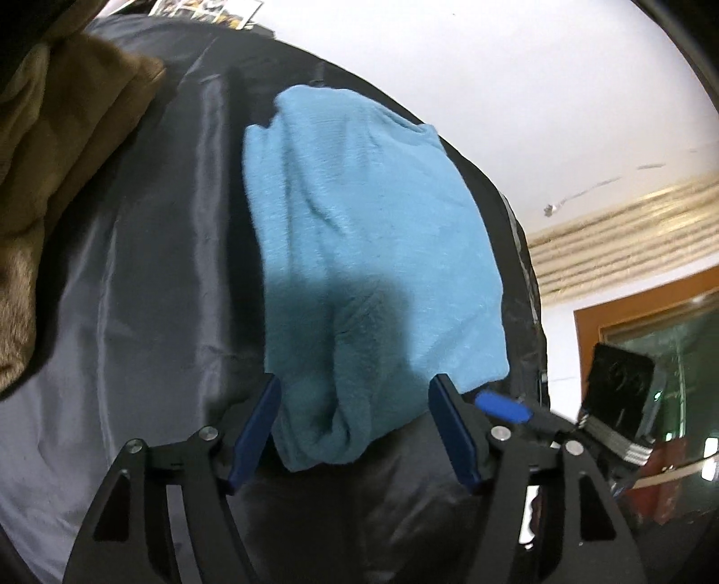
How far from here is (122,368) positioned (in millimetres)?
103

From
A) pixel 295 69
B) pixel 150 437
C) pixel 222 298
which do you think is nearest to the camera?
pixel 150 437

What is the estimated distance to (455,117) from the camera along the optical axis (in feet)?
2.47

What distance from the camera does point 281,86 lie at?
0.21 meters

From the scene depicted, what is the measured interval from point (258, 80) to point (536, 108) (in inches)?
37.08

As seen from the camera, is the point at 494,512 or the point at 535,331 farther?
the point at 535,331

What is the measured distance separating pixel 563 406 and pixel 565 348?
285 millimetres

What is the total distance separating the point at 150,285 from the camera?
0.12 meters

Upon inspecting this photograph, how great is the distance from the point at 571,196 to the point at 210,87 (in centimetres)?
132.8

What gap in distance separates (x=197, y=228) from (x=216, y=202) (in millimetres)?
23

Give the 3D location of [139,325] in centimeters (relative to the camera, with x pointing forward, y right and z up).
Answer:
(11.3, -11.2, -1.0)

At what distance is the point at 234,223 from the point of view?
0.16 m

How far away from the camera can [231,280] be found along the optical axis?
0.15 metres

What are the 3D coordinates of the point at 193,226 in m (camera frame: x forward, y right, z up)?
(0.140, -0.095, 0.047)

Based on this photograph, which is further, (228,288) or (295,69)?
(295,69)

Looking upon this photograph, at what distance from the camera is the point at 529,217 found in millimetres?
1071

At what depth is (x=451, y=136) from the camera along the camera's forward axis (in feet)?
2.73

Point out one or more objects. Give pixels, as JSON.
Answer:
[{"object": "folded blue garment", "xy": [369, 252]}, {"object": "brown garment", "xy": [59, 171]}]
